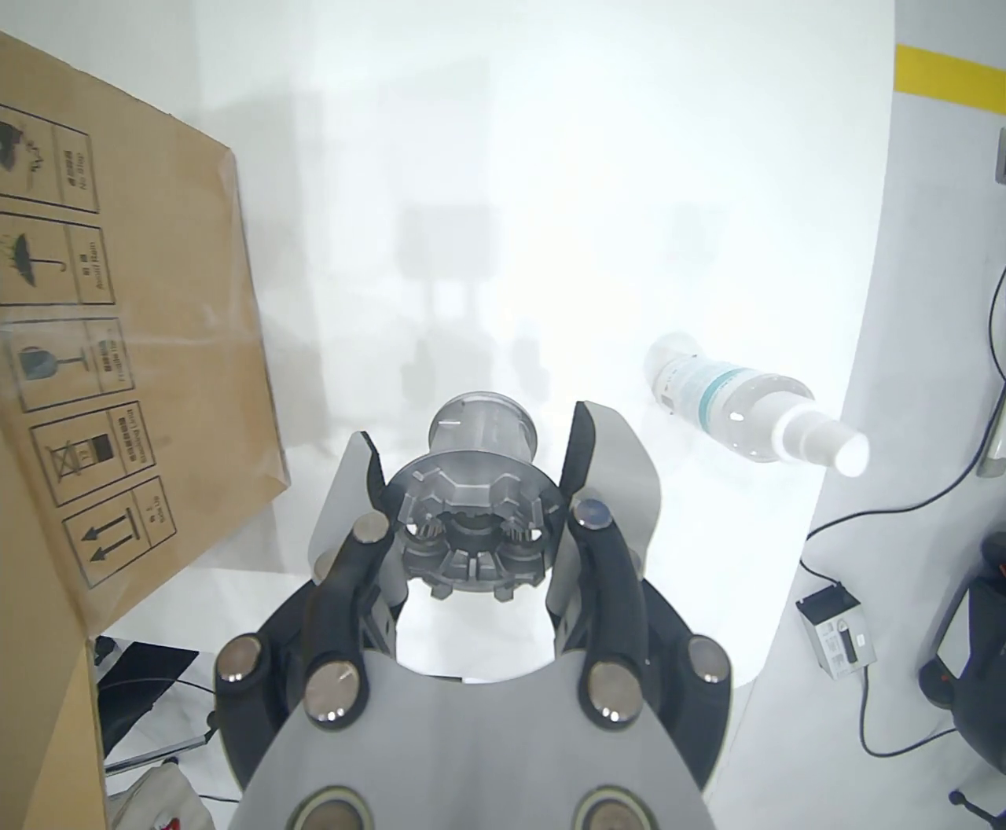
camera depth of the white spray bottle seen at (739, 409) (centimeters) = 17
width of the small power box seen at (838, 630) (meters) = 0.14
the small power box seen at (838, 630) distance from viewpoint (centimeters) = 87
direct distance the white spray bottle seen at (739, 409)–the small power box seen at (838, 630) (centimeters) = 115
